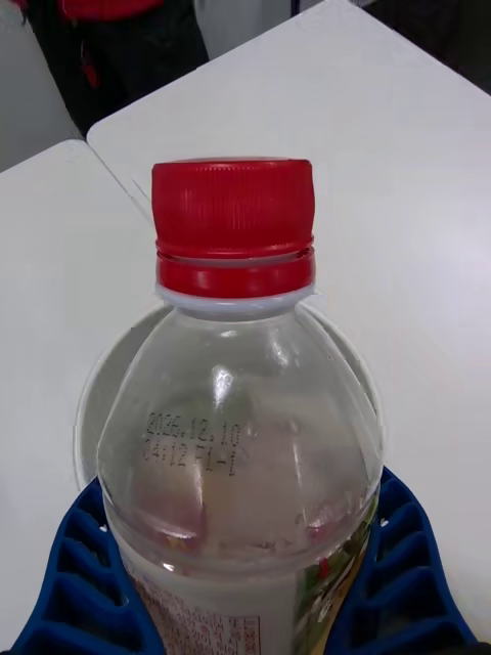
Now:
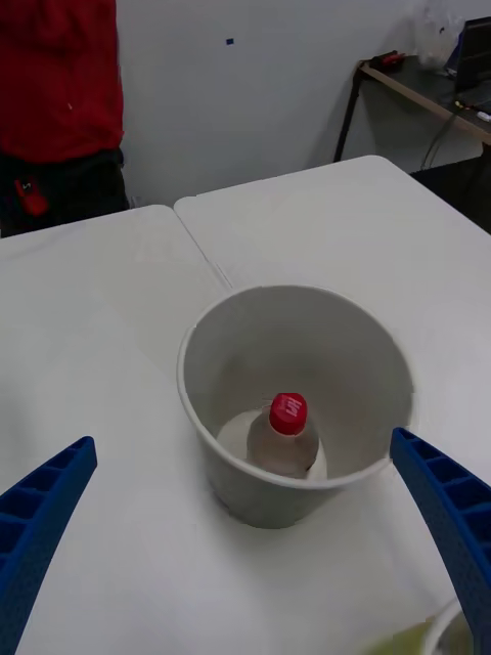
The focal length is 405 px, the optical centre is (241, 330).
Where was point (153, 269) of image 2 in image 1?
[77, 236]
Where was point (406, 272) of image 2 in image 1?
[382, 174]
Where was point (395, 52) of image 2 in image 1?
out of view
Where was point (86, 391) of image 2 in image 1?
[30, 411]
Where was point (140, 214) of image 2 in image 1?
[48, 160]
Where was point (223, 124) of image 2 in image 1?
out of view
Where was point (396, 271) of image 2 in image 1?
[369, 175]
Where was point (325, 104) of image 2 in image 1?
out of view
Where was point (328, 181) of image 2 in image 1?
[275, 56]
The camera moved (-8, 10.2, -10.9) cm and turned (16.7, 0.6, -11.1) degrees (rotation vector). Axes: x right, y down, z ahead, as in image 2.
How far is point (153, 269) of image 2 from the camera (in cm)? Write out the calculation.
Match in image 1: (77, 236)
Lens distortion: small
Without the rotation = (77, 236) rotated by (-16.7, -0.6, 11.1) degrees = (87, 326)
Shift in x = 87 - 153 = -66 px
Pixels from centre = 87 - 241 = -154 px
Depth = (focal length × move right - pixels from centre × move ahead) / shift = (405 × (-8) - (-154) × (-10.9)) / (-66) = (-3240 - 1678.6) / (-66) = -4918.6 / (-66) = 74.5 cm
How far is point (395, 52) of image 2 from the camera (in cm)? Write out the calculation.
Match in image 1: out of view, so can't triangulate
Depth ≈ 184.1 cm
